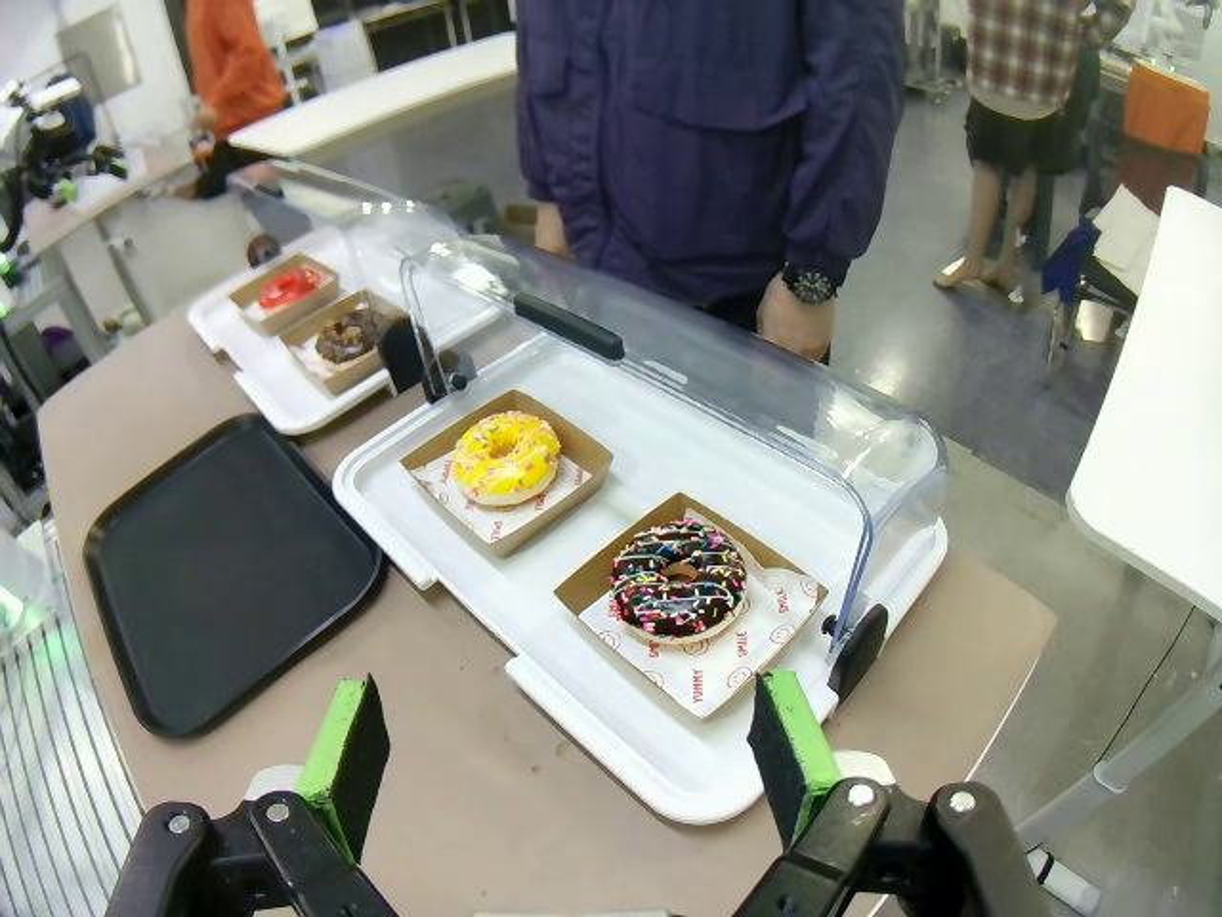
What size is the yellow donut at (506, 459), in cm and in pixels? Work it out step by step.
True span ≈ 8.9 cm
Edge pixels: (459, 482), (555, 434)
Span in the image = √((555 - 459)² + (482 - 434)²) = 107 px
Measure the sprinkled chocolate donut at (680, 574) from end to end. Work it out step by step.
True span ≈ 9.1 cm
Edge pixels: (614, 602), (742, 564)
Span in the image = √((742 - 614)² + (602 - 564)²) = 134 px
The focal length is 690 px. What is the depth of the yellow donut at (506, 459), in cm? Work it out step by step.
Distance = focal length · true span / span in the image = 690 · 8.9 / 107 = 57.4 cm
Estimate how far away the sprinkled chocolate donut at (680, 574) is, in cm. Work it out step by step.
Distance = focal length · true span / span in the image = 690 · 9.1 / 134 = 46.9 cm
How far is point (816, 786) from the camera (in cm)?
9.3
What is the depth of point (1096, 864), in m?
0.92
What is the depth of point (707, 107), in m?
0.61
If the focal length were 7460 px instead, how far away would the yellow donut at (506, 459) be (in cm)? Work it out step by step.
Distance = focal length · true span / span in the image = 7460 · 8.9 / 107 = 620.5 cm
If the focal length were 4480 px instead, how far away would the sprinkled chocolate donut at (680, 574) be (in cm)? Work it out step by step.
Distance = focal length · true span / span in the image = 4480 · 9.1 / 134 = 304.2 cm
